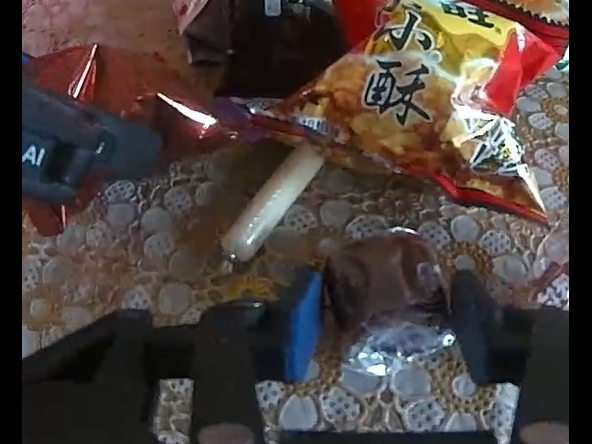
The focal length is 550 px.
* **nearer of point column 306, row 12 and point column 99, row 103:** Point column 99, row 103
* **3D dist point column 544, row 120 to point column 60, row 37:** 26.1 cm
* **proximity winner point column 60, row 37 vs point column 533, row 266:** Point column 533, row 266
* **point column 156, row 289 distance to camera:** 18.5 cm
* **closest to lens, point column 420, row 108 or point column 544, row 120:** Point column 420, row 108
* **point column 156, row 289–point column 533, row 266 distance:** 13.2 cm
